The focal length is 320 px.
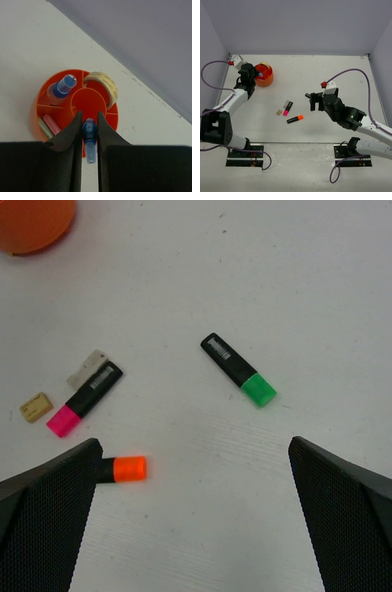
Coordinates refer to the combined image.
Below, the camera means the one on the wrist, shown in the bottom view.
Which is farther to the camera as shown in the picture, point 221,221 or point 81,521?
point 221,221

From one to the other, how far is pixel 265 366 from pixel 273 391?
0.04m

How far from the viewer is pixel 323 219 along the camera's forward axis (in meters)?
0.42

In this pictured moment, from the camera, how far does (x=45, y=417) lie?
385 millimetres

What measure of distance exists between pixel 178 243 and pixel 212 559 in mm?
392

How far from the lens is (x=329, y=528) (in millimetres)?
107

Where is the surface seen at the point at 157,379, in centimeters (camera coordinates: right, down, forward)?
(-4.6, -2.0, 38.4)

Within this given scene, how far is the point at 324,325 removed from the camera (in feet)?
1.25

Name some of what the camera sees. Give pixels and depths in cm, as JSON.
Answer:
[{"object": "orange highlighter", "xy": [126, 468], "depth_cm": 34.2}, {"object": "orange tub", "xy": [12, 221], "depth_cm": 38.6}, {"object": "green highlighter", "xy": [240, 371], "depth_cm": 36.0}, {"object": "pink highlighter", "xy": [85, 400], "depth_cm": 37.0}, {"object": "small tan block", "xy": [36, 407], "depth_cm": 37.8}, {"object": "pale block", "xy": [86, 367], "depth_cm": 38.6}]

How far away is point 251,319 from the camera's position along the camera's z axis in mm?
393

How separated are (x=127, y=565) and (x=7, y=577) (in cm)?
28.4

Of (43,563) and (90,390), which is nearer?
(43,563)

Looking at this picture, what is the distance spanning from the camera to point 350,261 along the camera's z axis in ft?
1.32

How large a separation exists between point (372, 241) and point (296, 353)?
0.19 meters

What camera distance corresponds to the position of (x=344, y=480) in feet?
0.32

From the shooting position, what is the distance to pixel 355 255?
404 millimetres

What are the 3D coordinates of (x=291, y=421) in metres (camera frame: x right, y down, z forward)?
(0.105, 0.028, 0.354)

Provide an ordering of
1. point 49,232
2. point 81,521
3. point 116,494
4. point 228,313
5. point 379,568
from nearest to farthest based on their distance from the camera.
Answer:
point 379,568 → point 81,521 → point 116,494 → point 228,313 → point 49,232
